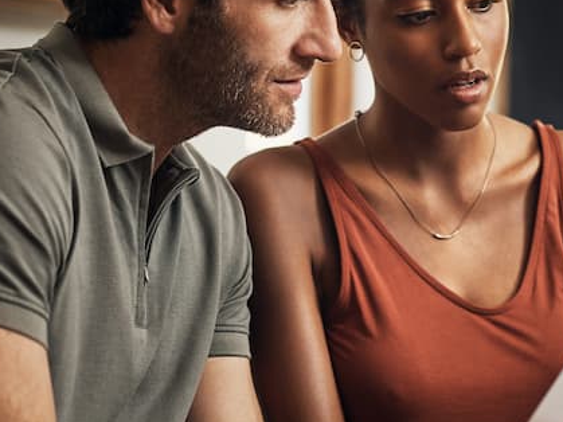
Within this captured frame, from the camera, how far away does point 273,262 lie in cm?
125

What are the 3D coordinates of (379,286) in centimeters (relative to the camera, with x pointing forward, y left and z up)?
(127, -8, -6)

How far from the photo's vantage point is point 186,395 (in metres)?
1.15

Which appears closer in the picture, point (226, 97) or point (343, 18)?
point (226, 97)

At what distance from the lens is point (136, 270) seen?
109 cm

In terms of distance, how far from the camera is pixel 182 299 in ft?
3.78

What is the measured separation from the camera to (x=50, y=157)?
99 centimetres

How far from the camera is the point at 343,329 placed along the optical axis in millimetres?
1267

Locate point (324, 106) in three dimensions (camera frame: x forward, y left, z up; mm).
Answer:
(4549, -120, 289)

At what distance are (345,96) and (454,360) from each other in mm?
3296

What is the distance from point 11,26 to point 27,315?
2.32 metres

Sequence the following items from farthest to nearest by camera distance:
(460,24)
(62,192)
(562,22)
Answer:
(562,22)
(460,24)
(62,192)

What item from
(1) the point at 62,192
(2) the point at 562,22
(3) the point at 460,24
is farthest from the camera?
(2) the point at 562,22

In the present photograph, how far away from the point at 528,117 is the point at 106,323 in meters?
3.31

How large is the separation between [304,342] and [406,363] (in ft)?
0.29

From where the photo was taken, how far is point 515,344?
4.21 ft

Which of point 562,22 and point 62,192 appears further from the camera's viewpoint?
point 562,22

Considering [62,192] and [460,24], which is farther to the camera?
[460,24]

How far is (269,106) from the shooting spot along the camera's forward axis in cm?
113

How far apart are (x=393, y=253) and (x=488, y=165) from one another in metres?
0.14

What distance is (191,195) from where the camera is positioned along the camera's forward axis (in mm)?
1178

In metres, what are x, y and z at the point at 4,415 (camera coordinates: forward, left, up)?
(0.92, 0.15, -0.11)

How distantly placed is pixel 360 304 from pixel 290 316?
65mm
